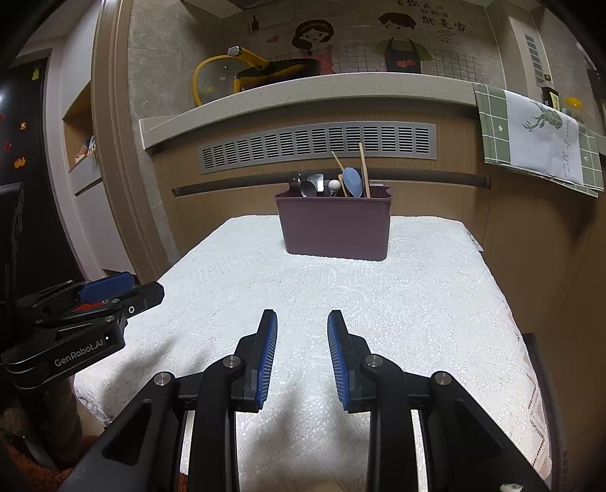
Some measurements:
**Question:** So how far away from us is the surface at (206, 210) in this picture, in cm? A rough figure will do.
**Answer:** It's 63 centimetres away.

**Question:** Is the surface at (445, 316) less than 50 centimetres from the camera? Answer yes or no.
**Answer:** yes

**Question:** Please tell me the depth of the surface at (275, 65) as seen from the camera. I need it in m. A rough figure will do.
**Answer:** Estimated at 0.53 metres.

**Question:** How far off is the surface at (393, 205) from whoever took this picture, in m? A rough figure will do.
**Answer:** Its depth is about 0.49 metres.

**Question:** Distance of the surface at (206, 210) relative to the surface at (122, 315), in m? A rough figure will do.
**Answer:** I get 0.58 metres.

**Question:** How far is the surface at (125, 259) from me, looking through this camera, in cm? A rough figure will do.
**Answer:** About 121 centimetres from the camera.

